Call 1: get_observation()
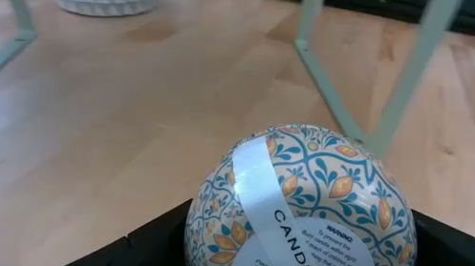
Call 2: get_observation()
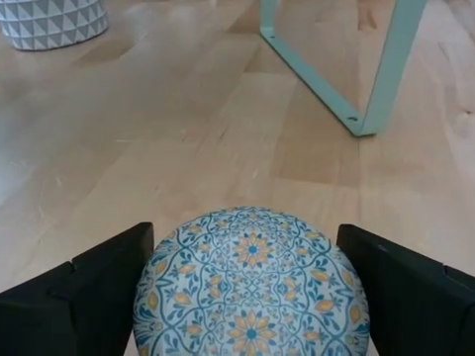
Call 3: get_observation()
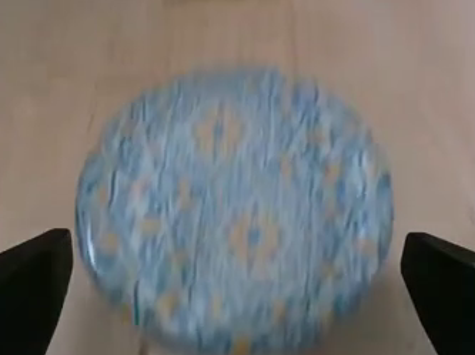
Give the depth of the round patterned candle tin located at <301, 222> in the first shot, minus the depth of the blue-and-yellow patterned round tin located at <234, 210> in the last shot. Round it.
-2 centimetres.
